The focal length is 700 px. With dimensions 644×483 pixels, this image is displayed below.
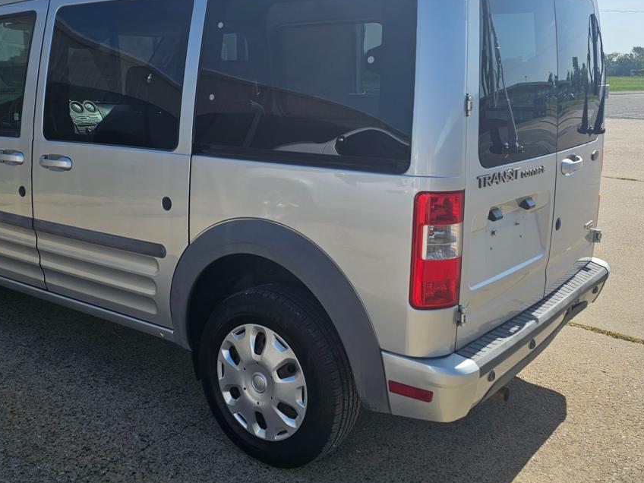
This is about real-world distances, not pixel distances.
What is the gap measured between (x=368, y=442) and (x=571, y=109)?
1.80m

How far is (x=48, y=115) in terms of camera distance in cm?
357

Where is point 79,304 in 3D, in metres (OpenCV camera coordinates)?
(-1.31, 0.34, 3.70)

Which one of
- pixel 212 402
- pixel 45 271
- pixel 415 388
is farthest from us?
pixel 45 271

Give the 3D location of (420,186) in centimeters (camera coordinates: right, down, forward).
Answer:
(33, -19, 241)

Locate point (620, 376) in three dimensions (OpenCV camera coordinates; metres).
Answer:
(1.60, 0.72, 3.98)

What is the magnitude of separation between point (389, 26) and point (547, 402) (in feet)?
7.02

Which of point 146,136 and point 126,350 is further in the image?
point 126,350

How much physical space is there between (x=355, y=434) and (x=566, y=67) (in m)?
1.95

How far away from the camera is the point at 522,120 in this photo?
2.86 m

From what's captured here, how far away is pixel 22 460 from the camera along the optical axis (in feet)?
9.70

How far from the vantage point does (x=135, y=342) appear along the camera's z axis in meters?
4.22

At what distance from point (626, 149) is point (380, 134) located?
12876 millimetres

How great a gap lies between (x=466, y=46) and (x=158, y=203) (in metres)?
1.54

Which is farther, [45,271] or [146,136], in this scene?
[45,271]

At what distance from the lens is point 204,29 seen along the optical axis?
2.96m

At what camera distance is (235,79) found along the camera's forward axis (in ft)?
9.44

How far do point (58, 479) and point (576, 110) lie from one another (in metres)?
2.83

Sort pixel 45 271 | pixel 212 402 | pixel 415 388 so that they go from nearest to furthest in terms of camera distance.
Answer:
pixel 415 388
pixel 212 402
pixel 45 271

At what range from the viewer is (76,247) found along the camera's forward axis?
11.8 ft

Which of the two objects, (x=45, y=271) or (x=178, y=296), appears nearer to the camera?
(x=178, y=296)

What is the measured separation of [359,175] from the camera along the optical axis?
2529 mm

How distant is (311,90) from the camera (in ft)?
8.81
